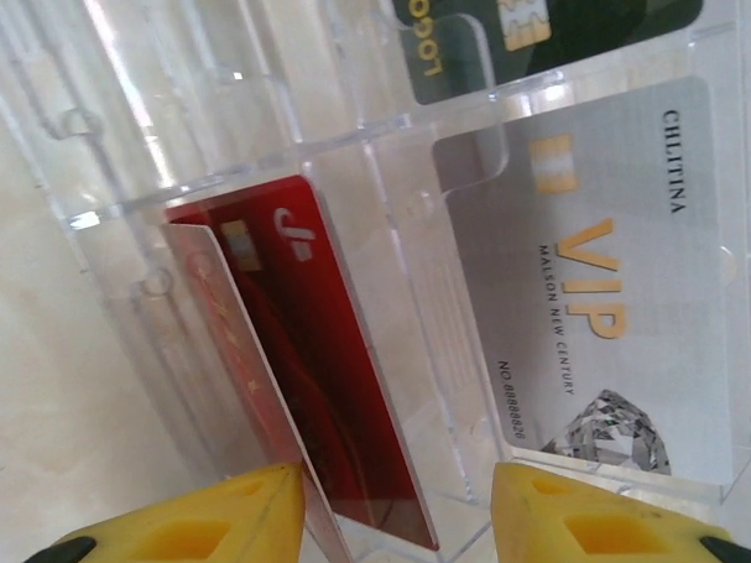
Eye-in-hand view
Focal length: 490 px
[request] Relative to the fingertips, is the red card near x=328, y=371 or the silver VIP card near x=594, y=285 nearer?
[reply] the red card
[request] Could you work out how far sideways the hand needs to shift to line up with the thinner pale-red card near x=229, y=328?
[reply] 4.0 centimetres to the left
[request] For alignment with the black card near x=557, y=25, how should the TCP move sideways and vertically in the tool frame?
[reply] 2.8 centimetres to the right; 7.9 centimetres up
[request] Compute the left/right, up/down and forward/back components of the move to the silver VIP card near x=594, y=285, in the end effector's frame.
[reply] 4.1 centimetres to the right; 3.1 centimetres up; 2.5 centimetres forward
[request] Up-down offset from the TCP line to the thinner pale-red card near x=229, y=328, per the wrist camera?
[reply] 1.7 centimetres up
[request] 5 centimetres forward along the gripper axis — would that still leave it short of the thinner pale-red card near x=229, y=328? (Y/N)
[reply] N
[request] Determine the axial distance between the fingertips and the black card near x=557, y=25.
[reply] 2.9 centimetres
